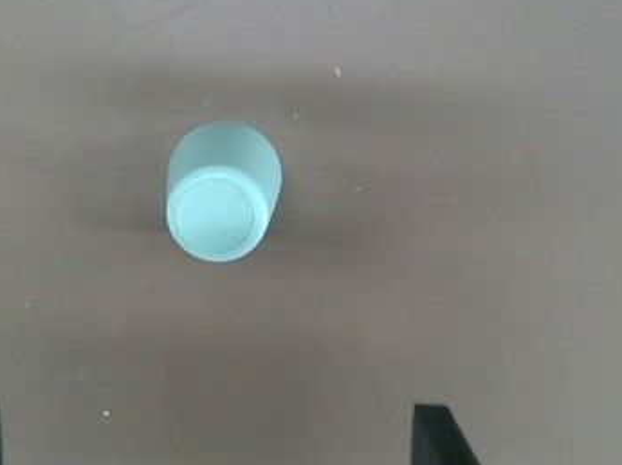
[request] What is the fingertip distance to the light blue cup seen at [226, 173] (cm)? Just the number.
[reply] 22.3
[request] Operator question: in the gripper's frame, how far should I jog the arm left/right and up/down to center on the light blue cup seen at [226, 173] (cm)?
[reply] 0.6 to the left, 3.1 up
